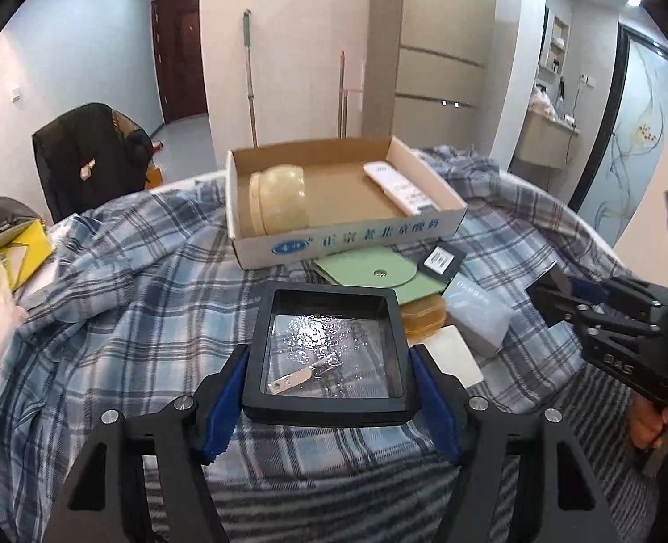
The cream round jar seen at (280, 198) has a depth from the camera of 212 millimetres.
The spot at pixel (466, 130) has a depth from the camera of 1246 millimetres.
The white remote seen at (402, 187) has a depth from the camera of 322 millimetres.
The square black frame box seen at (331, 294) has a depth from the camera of 136 millimetres.
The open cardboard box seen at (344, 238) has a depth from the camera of 244 millimetres.
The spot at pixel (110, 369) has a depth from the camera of 146 millimetres.
